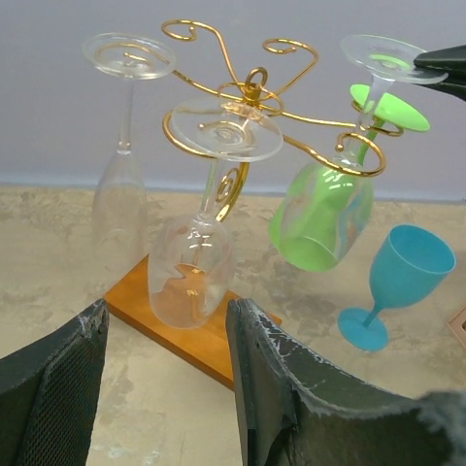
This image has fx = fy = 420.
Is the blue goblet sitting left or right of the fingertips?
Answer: right
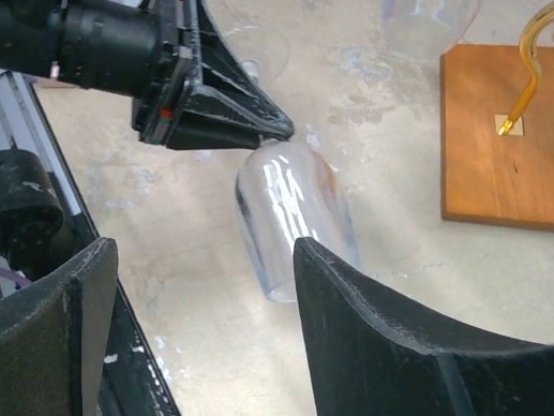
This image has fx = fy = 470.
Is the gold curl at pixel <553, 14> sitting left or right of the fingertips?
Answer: right
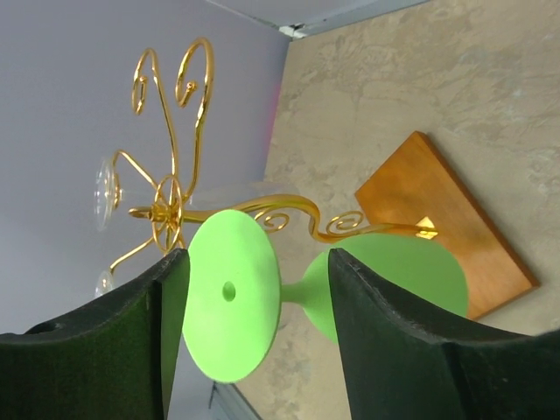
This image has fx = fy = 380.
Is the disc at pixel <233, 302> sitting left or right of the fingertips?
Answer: left
